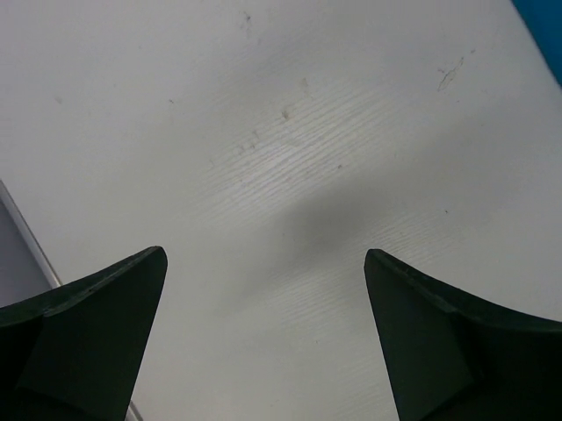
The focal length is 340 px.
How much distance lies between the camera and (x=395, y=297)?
11.3cm

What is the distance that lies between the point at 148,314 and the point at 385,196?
20.9cm

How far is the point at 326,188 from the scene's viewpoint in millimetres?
287

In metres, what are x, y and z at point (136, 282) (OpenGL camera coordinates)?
(-0.050, -0.024, -0.121)

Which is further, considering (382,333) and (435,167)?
(435,167)

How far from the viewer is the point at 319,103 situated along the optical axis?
11.01 inches

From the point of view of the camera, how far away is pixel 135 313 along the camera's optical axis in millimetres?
120

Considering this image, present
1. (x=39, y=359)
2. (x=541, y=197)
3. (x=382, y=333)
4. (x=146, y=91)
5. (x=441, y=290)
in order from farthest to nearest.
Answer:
(x=146, y=91)
(x=541, y=197)
(x=382, y=333)
(x=441, y=290)
(x=39, y=359)

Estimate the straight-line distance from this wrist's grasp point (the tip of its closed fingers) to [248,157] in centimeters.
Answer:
16.2

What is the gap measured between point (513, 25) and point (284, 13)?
17.2cm

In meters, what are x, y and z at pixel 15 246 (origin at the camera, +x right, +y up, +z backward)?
(-0.280, -0.033, -0.362)

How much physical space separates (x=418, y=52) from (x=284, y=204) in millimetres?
159

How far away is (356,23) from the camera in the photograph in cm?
26.7

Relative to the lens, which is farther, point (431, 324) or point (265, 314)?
point (265, 314)

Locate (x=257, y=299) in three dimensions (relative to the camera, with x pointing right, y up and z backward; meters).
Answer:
(-0.018, -0.076, -0.311)

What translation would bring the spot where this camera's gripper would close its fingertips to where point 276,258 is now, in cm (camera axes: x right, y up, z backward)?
(0.4, -2.0, -15.3)

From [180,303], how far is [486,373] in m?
0.29

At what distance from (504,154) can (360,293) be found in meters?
0.16

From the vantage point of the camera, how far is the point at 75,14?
30.5 cm

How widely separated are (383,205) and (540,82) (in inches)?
5.68

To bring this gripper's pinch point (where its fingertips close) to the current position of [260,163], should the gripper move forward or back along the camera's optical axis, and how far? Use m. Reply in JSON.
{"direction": "forward", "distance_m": 0.145}

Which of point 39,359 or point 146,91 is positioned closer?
point 39,359

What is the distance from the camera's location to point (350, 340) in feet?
0.99

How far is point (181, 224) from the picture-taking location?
31.4cm

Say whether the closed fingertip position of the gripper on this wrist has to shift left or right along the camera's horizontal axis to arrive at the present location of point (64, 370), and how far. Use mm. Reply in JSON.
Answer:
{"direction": "left", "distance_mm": 44}

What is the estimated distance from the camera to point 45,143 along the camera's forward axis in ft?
1.07

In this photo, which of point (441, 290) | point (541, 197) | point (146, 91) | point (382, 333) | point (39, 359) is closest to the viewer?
point (39, 359)
